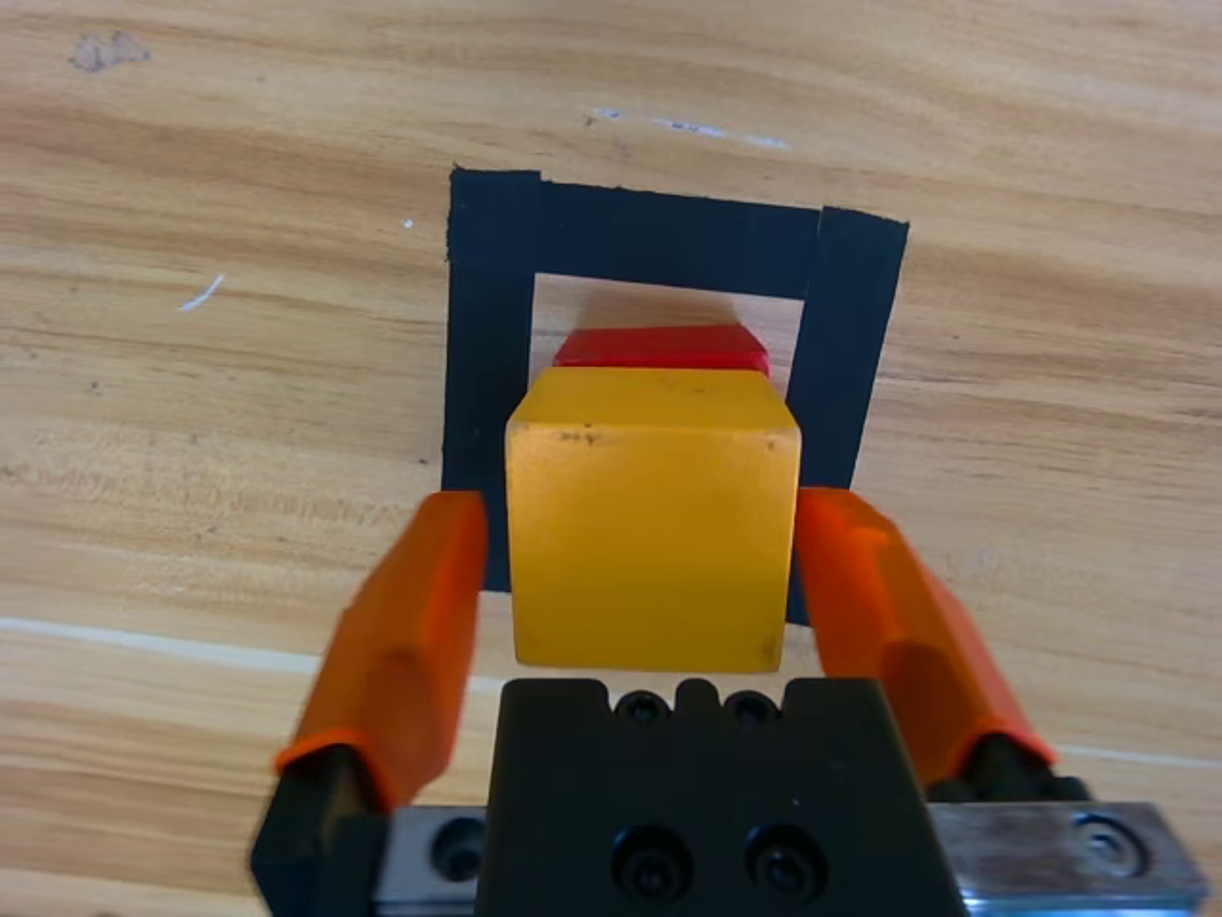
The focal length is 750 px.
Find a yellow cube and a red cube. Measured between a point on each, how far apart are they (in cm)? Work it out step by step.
Yellow cube: at (650, 516), depth ~ 10.3 cm
Red cube: at (663, 348), depth ~ 15.9 cm
Offset across the image ~ 3.3 cm
Depth offset = 15.9 - 10.3 = 5.6 cm
Straight-line distance = sqrt(offset across the image**2 + depth offset**2) = sqrt(3.3**2 + 5.6**2) = 6.5 cm
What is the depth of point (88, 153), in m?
0.167
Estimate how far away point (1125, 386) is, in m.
0.175
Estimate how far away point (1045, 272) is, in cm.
16.7
